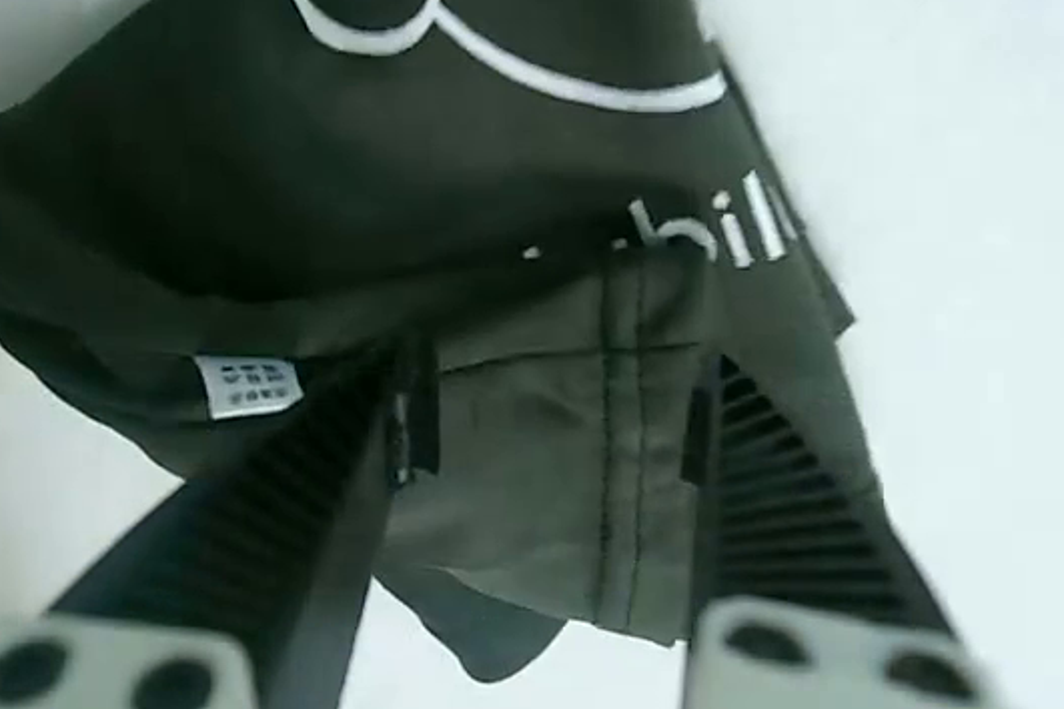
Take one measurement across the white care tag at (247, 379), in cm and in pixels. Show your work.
Physical span ≈ 1.1 cm
Opposite edges: (247, 357), (247, 415)
Span in pixels = 415 - 357 = 58 px
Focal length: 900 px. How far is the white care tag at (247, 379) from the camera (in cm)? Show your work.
Distance from the camera = focal length · physical span / span in pixels = 900 · 1.1 / 58 = 17.1 cm
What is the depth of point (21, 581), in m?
0.225
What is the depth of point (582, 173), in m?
0.165
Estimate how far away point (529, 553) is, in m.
0.187
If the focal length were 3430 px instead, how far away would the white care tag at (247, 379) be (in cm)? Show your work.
Distance from the camera = focal length · physical span / span in pixels = 3430 · 1.1 / 58 = 65.1 cm
